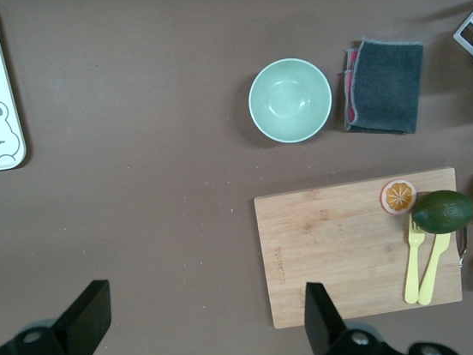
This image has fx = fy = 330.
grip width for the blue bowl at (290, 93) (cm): 11.9
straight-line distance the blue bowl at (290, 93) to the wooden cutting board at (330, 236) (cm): 24.3
